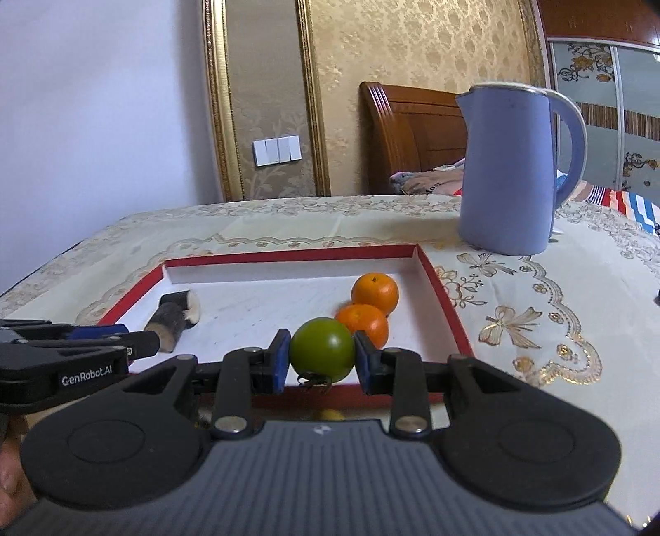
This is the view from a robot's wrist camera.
Guess how far the spot at (134, 273) is from the lens.
A: 64.3 cm
B: 98.4 cm
C: 42.0 cm
C
I want to know how far the spot at (444, 27) is from the camera.
A: 64.5 cm
B: 126.2 cm
C: 482.3 cm
D: 246.7 cm
B
how far away is the spot at (403, 142) from the camera in this shot
A: 265.7 cm
B: 584.4 cm
C: 120.8 cm
C
